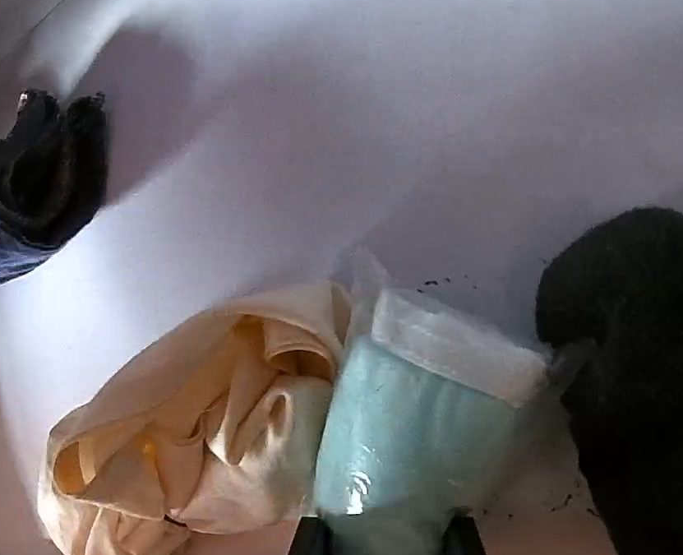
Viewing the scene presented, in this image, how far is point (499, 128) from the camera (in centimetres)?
12.3

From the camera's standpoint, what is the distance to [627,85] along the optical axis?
0.11m

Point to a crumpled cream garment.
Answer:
(182, 456)

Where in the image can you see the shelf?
(395, 69)

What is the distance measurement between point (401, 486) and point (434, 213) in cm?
6.8

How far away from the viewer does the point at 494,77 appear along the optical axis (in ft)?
0.41

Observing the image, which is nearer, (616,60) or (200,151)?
(616,60)

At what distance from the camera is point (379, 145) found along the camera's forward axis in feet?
0.44

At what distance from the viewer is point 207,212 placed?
15.3cm

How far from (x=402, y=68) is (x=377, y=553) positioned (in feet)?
0.41

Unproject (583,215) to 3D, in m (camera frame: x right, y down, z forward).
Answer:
(0.059, -0.018, 0.116)

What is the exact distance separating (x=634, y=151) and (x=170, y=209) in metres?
0.14

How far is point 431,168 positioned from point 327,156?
2.9 cm

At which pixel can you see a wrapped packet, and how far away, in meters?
(395, 432), 0.097 meters

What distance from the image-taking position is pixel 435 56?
0.13 meters

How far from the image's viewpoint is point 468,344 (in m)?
0.09

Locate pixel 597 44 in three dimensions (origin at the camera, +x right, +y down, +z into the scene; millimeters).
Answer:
(64, -66, 112)

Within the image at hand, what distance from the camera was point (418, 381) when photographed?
3.77 inches

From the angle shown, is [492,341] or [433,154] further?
[433,154]
